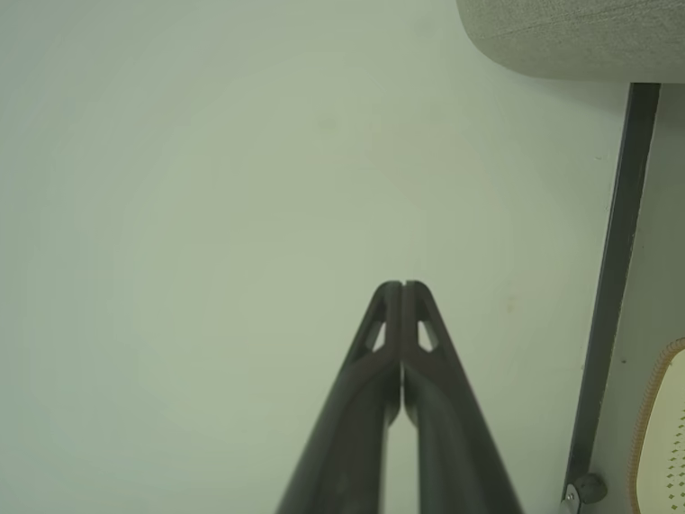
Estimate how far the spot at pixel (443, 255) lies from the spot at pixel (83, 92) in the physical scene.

Approximately 485 mm.

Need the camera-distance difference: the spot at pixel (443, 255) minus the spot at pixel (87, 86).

Approximately 90 mm.

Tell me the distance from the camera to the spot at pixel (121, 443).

Approximately 766 mm.

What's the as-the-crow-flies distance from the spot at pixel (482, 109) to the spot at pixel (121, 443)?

Approximately 759 mm.

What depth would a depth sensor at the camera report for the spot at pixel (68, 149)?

Approximately 587 mm.

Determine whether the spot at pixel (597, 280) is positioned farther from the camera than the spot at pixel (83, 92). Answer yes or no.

Yes.

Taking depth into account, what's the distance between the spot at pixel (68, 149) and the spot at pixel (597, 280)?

Approximately 758 mm.

